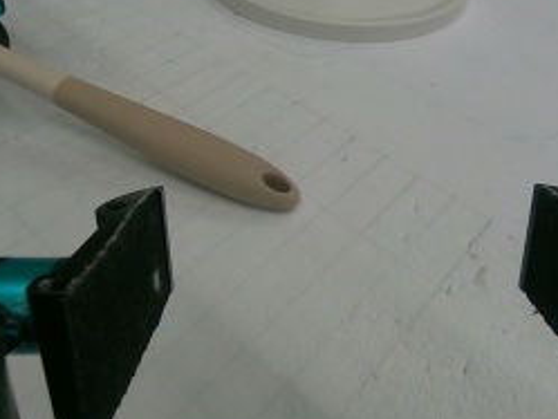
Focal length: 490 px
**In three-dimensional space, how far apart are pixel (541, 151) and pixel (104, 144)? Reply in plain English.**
I get 22 centimetres.

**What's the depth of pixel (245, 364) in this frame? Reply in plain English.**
It's 17 centimetres away.

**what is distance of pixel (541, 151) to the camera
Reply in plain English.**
The camera is 25 centimetres from pixel (541, 151).

